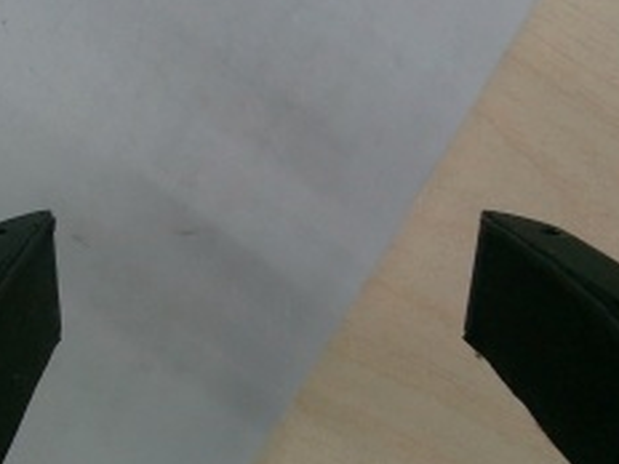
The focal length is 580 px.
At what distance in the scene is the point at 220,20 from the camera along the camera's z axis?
0.147m

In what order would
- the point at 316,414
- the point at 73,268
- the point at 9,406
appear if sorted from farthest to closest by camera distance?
the point at 316,414
the point at 73,268
the point at 9,406

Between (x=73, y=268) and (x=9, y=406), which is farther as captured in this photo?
(x=73, y=268)

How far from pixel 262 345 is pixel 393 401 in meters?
0.046

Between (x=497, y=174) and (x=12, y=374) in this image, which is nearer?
(x=12, y=374)

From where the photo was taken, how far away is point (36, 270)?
0.085m

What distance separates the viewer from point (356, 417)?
0.550 ft

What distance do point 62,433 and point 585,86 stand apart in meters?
0.173

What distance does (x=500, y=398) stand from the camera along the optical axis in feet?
0.572

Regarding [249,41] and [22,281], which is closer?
[22,281]

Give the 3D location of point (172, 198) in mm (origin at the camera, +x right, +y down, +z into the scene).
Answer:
(-35, -9, 144)

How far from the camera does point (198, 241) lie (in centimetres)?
14.5

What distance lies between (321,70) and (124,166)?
0.057 meters

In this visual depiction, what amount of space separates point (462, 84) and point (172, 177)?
3.09 inches

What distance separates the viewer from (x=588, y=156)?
0.592 feet

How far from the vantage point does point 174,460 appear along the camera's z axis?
14.3cm

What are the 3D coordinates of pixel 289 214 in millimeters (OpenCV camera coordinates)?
(-6, -4, 149)

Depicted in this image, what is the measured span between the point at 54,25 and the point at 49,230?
76mm

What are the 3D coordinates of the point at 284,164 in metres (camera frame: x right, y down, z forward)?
(-0.007, -0.017, 0.149)

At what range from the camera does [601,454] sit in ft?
0.262

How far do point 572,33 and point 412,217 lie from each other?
0.072m

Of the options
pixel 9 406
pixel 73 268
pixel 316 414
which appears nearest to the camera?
pixel 9 406

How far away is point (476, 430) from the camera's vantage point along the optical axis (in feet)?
0.567
